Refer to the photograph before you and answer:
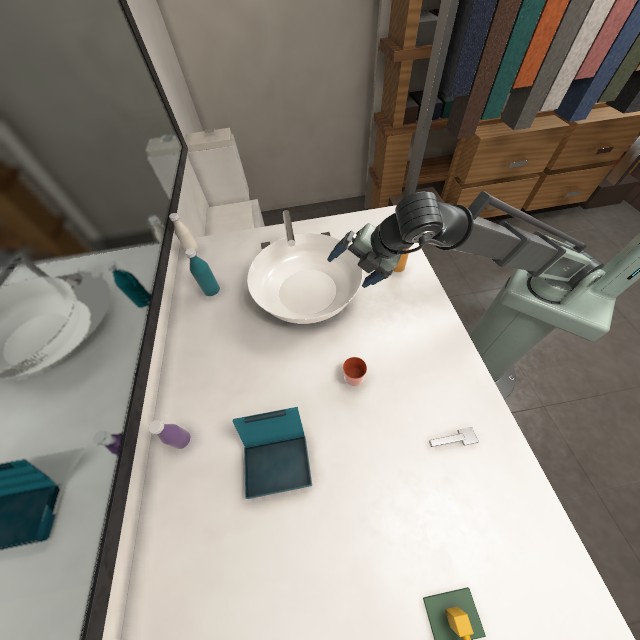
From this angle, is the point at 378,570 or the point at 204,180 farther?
the point at 204,180

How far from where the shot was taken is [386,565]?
70.4 centimetres

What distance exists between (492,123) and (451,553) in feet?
8.250

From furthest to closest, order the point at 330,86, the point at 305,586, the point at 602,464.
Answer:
1. the point at 330,86
2. the point at 602,464
3. the point at 305,586

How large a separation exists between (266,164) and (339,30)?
105.1cm

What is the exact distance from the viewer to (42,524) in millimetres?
506

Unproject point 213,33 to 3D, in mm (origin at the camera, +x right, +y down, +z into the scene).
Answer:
(-690, -1857, 1879)

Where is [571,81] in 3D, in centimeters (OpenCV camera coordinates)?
(130.8, -124.1, 150.8)

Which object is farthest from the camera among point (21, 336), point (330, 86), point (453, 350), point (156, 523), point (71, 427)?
point (330, 86)

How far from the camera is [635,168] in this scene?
102.80 inches

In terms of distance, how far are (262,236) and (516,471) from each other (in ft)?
4.323

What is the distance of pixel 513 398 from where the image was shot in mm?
1772

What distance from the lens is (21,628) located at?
0.447 m

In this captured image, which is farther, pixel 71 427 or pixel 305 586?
pixel 305 586

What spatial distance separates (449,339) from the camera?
1.038m

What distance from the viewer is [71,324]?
25.40 inches

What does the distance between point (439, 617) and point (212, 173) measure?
2271 millimetres

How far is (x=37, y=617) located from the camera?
1.550 feet

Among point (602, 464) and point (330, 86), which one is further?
point (330, 86)

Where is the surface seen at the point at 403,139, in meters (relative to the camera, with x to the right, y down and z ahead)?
(0.589, -1.273, 2.044)

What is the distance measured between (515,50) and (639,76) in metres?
0.881

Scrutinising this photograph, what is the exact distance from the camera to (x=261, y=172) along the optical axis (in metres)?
2.656

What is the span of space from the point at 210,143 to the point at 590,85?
6.954ft
